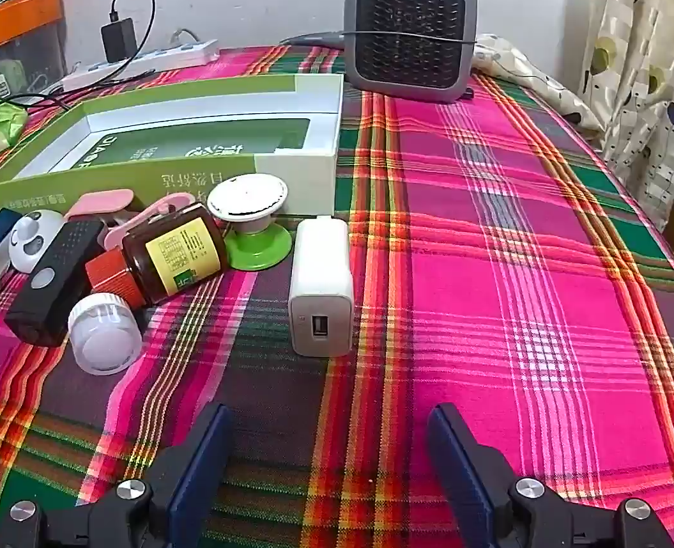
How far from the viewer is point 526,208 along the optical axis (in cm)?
21.6

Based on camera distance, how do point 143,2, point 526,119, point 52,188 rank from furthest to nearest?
point 143,2 > point 526,119 > point 52,188

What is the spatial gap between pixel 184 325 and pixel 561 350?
155 mm

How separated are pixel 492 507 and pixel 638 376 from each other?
12.1 cm

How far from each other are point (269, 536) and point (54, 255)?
0.505ft

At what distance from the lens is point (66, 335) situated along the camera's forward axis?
0.142 meters

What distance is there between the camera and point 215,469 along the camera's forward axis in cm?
9.3

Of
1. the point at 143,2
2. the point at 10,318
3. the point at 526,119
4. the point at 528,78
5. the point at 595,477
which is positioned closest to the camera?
the point at 595,477

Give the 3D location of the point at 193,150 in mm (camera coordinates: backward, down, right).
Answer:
(-258, -89, -100)

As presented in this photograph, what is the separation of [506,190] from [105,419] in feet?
0.799

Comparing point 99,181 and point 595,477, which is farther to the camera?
point 99,181

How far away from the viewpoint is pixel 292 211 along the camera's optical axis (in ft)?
0.634

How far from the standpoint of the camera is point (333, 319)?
0.413 feet

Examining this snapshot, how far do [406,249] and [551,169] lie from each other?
0.539ft

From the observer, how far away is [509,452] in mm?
111

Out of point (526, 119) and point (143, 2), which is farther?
point (143, 2)

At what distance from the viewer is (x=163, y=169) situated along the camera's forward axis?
18.3cm

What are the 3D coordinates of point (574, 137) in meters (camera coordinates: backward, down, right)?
(-0.324, -0.142, 0.235)

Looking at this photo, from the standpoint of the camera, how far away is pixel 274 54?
500 millimetres

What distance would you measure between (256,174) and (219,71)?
14.12 inches

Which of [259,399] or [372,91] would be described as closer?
[259,399]

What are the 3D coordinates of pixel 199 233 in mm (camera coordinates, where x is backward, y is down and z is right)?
(-148, -17, -54)

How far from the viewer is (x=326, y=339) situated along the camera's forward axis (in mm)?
133
